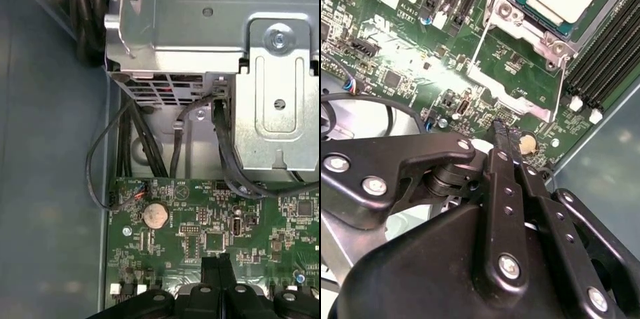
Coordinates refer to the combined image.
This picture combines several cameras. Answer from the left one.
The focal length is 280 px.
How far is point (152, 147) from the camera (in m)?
0.242
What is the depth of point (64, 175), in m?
0.163
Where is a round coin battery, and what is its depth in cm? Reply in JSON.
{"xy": [155, 214], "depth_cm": 22.3}
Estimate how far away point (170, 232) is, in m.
0.229
